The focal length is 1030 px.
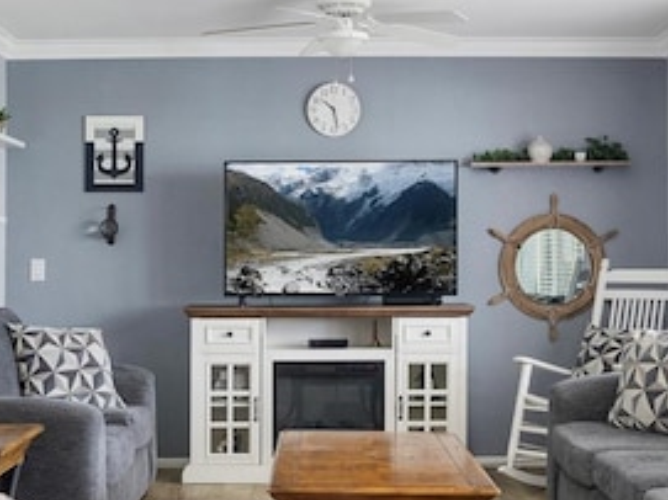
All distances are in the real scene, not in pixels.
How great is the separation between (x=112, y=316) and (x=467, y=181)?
2.17 metres

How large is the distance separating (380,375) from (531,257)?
3.80ft

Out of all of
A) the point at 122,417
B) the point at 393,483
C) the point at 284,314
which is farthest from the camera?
the point at 284,314

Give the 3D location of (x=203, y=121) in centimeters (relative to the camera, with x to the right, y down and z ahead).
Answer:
(-75, -73, 587)

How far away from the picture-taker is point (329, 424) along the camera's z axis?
548 cm

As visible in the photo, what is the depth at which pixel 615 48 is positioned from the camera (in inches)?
233

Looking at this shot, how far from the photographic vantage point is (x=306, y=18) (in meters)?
4.95

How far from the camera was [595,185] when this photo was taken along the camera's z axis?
593 centimetres

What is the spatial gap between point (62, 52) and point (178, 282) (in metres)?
1.46

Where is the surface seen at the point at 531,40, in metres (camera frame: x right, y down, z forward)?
(1.11, -1.18, 5.84)

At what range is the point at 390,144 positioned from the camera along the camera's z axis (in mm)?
5878

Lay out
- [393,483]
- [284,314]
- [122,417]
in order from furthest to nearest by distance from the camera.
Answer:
[284,314] → [122,417] → [393,483]

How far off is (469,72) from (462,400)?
1.87m

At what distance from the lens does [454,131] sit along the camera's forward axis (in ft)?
19.4

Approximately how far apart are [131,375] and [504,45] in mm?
2783

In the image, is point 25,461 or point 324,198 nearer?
point 25,461

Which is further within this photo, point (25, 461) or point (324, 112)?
point (324, 112)

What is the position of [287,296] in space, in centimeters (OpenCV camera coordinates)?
(-27, 27, 578)

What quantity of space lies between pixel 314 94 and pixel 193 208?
0.94 metres

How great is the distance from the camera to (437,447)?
3724 mm

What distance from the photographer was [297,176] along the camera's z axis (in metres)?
5.74

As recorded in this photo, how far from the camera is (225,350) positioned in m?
5.42
